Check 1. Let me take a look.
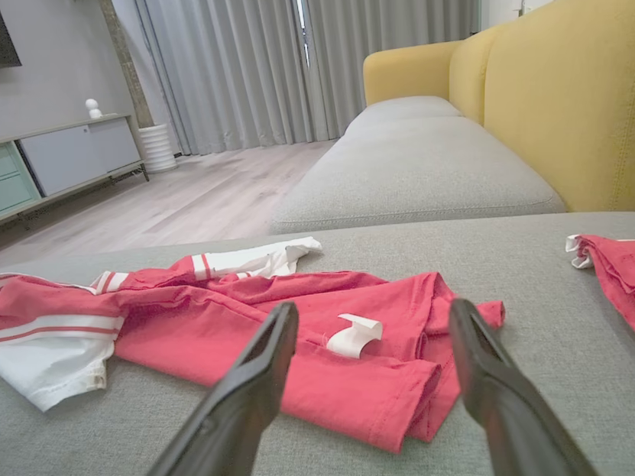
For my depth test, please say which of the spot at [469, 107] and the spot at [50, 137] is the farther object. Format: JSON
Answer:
{"value": "spot at [50, 137]"}
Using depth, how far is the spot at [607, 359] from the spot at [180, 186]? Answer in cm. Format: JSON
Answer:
{"value_cm": 285}
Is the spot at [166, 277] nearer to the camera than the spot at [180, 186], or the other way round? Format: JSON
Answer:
{"value": "spot at [166, 277]"}
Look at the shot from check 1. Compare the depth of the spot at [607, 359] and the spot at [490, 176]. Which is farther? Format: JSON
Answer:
{"value": "spot at [490, 176]"}
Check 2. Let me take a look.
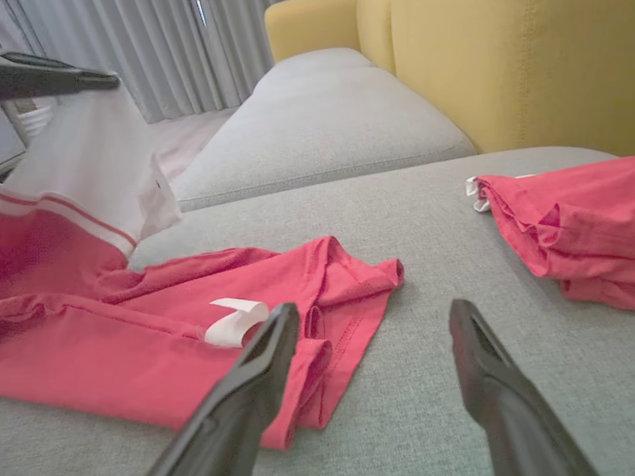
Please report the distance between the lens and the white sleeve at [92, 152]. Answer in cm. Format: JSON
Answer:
{"value_cm": 31}
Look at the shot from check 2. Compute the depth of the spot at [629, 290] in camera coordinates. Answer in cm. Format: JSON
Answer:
{"value_cm": 19}
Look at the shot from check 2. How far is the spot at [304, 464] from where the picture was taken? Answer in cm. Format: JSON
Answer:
{"value_cm": 16}
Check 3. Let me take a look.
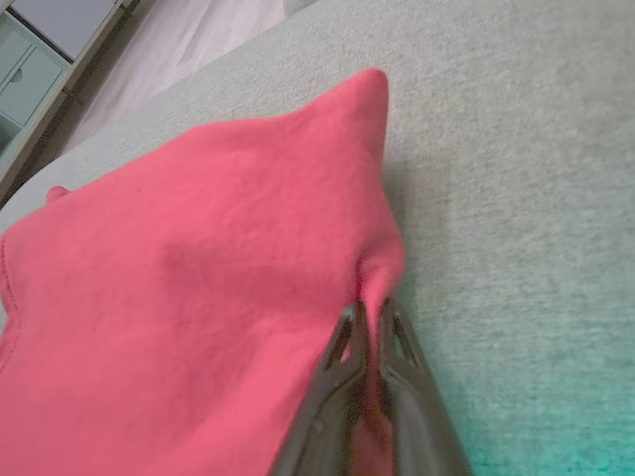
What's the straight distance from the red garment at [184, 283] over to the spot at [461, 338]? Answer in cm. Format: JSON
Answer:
{"value_cm": 8}
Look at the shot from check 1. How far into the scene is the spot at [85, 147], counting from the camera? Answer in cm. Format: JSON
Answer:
{"value_cm": 261}
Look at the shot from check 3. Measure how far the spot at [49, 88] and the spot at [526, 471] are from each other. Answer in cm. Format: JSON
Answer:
{"value_cm": 245}
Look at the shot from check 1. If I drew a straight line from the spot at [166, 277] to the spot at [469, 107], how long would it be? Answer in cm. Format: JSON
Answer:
{"value_cm": 167}
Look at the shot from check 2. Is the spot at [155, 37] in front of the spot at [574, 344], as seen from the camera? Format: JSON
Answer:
{"value": false}
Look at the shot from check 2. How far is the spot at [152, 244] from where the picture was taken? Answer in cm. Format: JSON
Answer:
{"value_cm": 38}
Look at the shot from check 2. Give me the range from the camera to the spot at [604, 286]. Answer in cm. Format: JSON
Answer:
{"value_cm": 19}
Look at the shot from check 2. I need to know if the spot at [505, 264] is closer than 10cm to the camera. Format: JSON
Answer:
{"value": false}
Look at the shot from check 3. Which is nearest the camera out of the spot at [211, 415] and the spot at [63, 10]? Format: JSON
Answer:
{"value": "spot at [211, 415]"}
